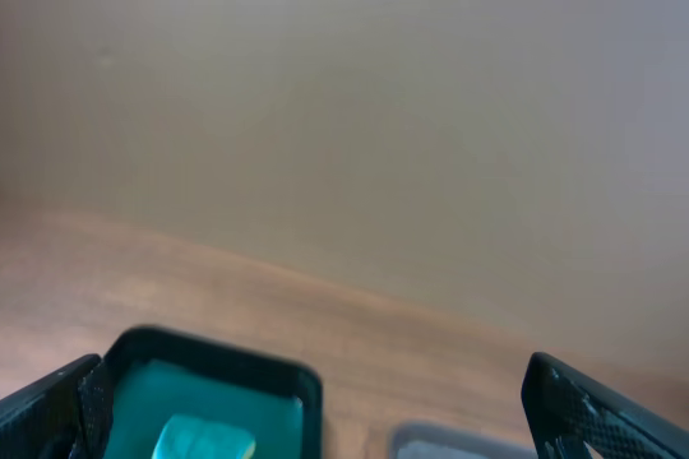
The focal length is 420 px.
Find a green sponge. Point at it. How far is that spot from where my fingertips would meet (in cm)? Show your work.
Where the fingertips would meet: pixel (313, 377), depth ≈ 9.5 cm
Green sponge: pixel (194, 439), depth ≈ 29.4 cm
Ahead = object depth − fingertip depth = 29.4 − 9.5 = 19.9 cm
Right of the fingertips ≈ -8.7 cm
Down from the fingertips ≈ 11.5 cm
Straight-line distance = √(ahead² + right² + down²) = √(19.9² + (-8.7)² + 11.5²) = 24.6 cm
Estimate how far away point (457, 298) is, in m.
0.65
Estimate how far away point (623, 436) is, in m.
0.07
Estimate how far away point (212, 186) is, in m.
0.61
